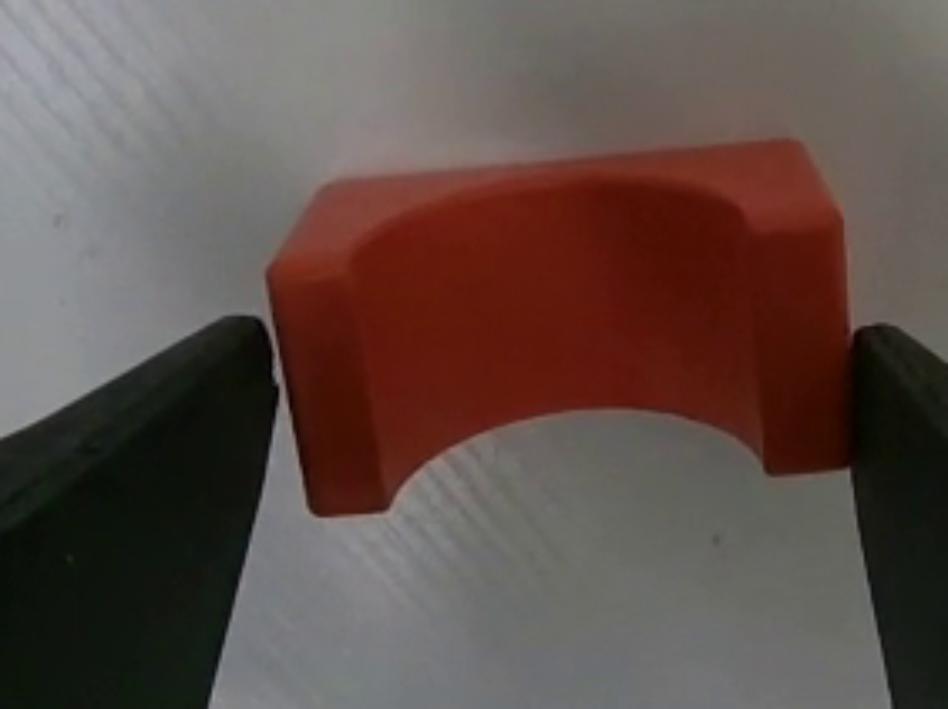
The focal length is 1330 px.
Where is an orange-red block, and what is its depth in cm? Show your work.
Pixel: (452, 307)
Edges: (279, 353), (845, 301)
Size in pixels = sqrt((845 - 279)^2 + (353 - 301)^2) = 568 px
Physical size: about 5.7 cm
Depth = focal length * physical size / size in pixels = 1330 * 5.7 / 568 = 13.3 cm
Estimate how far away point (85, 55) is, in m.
0.154
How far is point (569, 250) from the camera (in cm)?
14.8
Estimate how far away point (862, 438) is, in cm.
13.6
